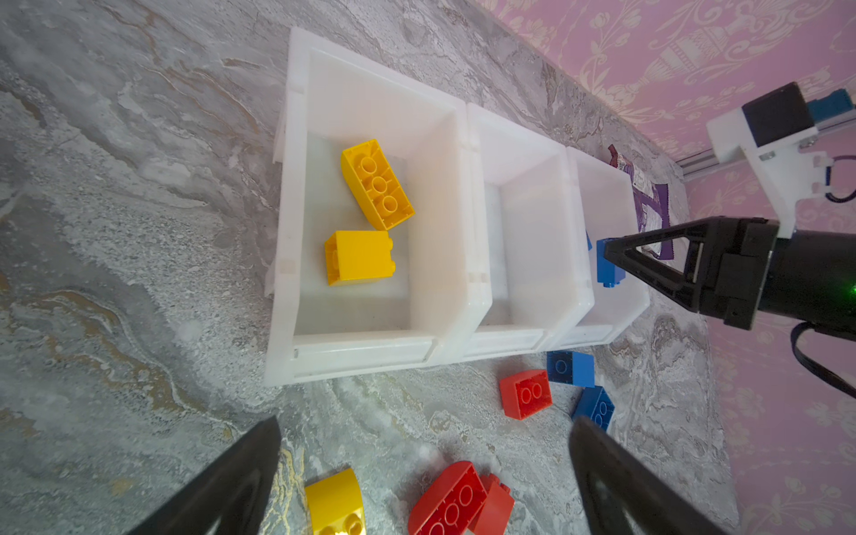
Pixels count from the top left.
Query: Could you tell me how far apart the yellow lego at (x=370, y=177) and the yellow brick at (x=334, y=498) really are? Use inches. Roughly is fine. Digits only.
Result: 8
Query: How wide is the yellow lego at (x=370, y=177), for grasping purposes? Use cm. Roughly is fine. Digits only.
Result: 4
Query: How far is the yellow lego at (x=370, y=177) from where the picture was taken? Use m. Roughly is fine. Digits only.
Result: 0.24
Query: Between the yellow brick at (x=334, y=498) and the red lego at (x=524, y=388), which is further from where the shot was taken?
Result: red lego
